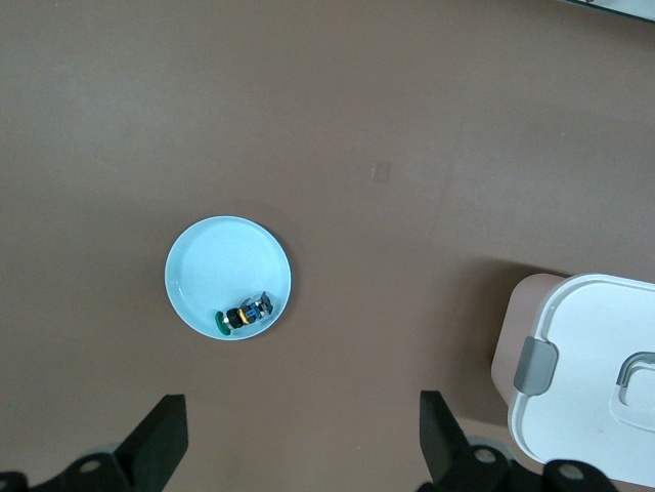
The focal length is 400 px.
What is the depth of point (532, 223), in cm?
58.2
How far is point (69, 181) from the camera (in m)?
0.584
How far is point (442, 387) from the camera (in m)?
0.616
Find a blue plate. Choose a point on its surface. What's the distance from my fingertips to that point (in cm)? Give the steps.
Where the fingertips would meet: at (305, 400), depth ~ 16.4 cm
Blue plate: at (227, 276), depth ~ 59.7 cm
Forward = object depth - fingertip depth = 59.7 - 16.4 = 43.3 cm
Right of the fingertips ~ -14.5 cm
Down from the fingertips ~ -2.4 cm
Straight-line distance = sqrt(forward**2 + right**2 + down**2) = sqrt(43.3**2 + (-14.5)**2 + (-2.4)**2) = 45.7 cm
